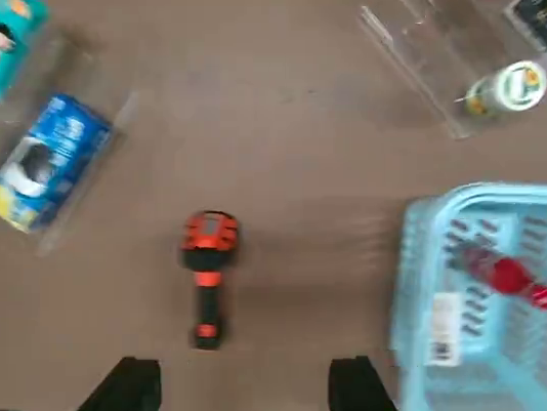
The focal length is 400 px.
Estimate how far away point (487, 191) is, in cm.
41.5
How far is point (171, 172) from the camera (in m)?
0.587
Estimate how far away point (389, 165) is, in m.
0.585
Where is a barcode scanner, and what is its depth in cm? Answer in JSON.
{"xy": [209, 248], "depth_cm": 52.6}
